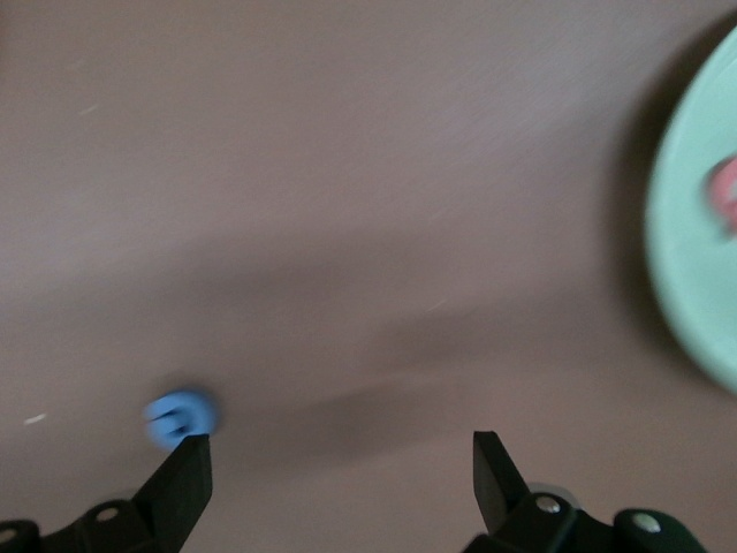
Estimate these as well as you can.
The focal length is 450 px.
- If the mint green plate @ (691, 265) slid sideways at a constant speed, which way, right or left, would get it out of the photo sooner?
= right
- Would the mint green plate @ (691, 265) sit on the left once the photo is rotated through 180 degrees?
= yes
